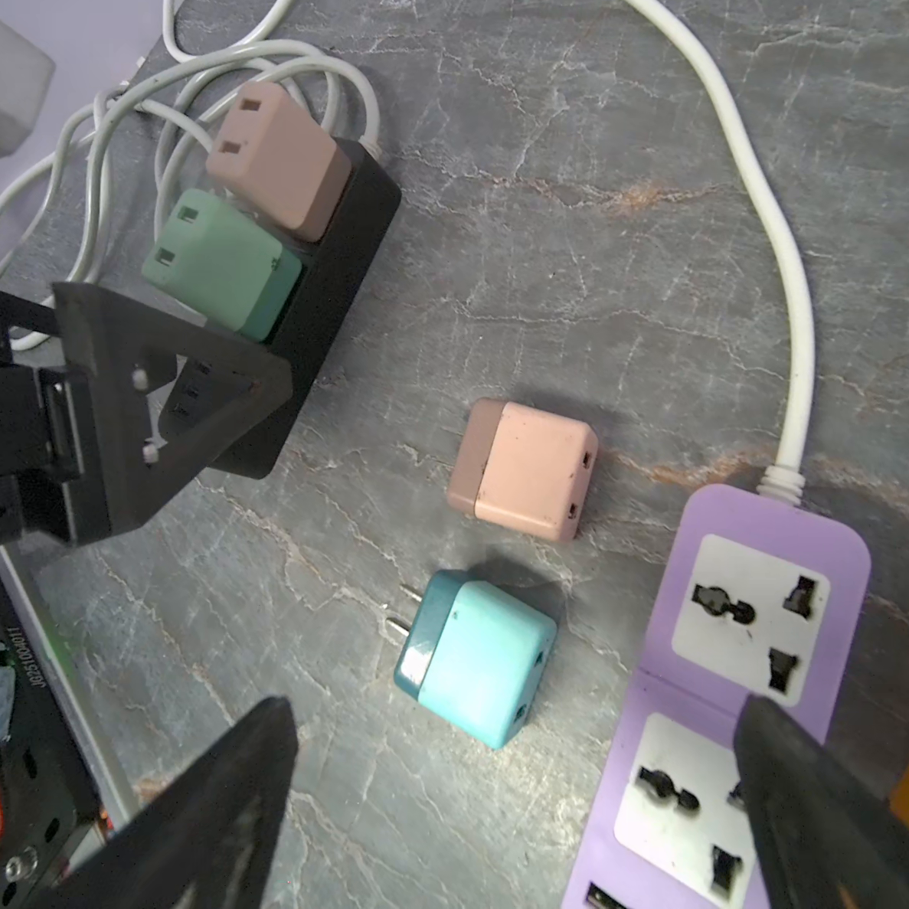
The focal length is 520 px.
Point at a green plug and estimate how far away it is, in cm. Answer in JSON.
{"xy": [217, 263], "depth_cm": 20.3}
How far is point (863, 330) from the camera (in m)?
0.177
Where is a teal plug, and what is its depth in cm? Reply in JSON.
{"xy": [477, 645], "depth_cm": 17.3}
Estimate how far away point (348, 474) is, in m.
0.241
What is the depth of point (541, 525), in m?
0.176
